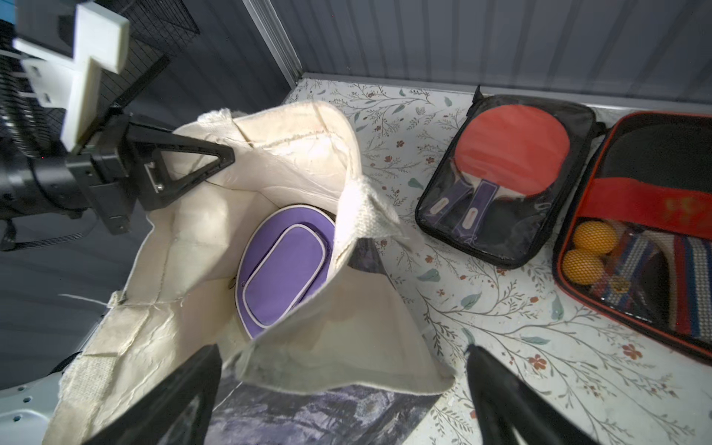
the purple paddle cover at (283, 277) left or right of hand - Left
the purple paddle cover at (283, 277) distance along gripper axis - 20 cm
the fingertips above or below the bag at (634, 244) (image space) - Below
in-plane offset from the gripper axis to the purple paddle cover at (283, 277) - 9 cm to the left, then 12 cm down
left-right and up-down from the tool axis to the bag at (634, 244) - 33 cm to the right, then 6 cm down
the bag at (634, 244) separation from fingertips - 38 cm
